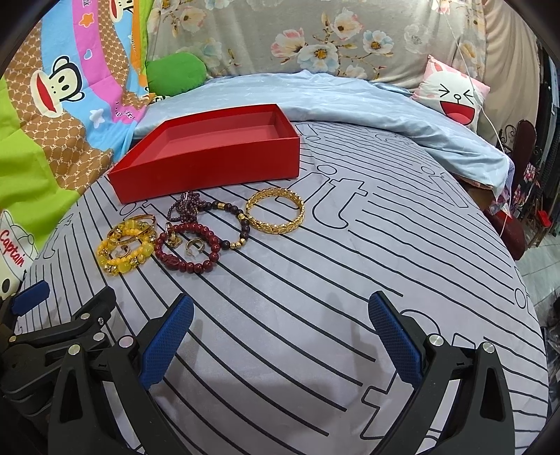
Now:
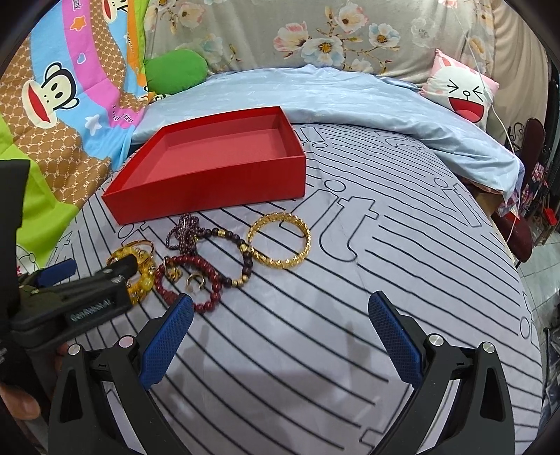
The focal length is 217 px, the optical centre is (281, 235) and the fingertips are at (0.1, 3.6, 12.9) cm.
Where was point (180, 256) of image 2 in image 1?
[181, 224]
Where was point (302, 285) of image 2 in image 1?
[297, 248]
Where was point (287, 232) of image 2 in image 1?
[283, 205]
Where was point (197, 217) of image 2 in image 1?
[198, 193]
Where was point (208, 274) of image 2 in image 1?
[207, 237]
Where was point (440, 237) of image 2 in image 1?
[427, 213]
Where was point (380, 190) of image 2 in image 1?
[370, 174]
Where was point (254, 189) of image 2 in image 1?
[251, 170]
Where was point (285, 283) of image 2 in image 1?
[281, 246]
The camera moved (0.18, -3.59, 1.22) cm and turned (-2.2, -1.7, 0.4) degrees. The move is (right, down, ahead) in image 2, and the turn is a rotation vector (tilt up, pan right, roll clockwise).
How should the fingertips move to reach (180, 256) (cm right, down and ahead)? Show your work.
In image 1: (181, 224)
Lens distortion: small
With the camera's turn undone = (181, 224) rotated by (2.2, 1.7, -0.4) degrees = (188, 216)
Shift in y = 216 - 256 = -40 px
Pixels from centre = 216 - 235 = -19 px
Depth = (focal length * move down - pixels from centre * move ahead) / shift = (217 * (-3.59) - (-19) * 1.22) / (-40) = (-779.03 - (-23.18)) / (-40) = -755.85 / (-40) = 18.9 cm
Right of the camera ≈ -9.6 cm
Down from the camera ≈ 2.0 cm
Offset = (right, down, depth) - fingertips = (-9.6, 2.0, 18.9) - (0.1, 3.6, 12.9) = (-9.7, -1.6, 6.0) cm
Between the fingers? no
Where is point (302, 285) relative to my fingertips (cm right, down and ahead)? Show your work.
In image 1: (297, 248)
Lens distortion: small
With the camera's turn undone = (297, 248) rotated by (2.2, 1.7, -0.4) degrees = (304, 240)
Shift in y = 240 - 285 = -45 px
Pixels from centre = 240 - 235 = 5 px
Depth = (focal length * move down - pixels from centre * move ahead) / shift = (217 * (-3.59) - 5 * 1.22) / (-45) = (-779.03 - 6.1) / (-45) = -785.13 / (-45) = 17.4 cm
Right of the camera = (x - centre x) * depth / focal length = (302 - 281) * 17.4 / 217 = 1.7 cm
Down from the camera = (y - centre y) * depth / focal length = (285 - 235) * 17.4 / 217 = 4.0 cm
Offset = (right, down, depth) - fingertips = (1.7, 4.0, 17.4) - (0.1, 3.6, 12.9) = (1.6, 0.4, 4.5) cm
Between the fingers? no
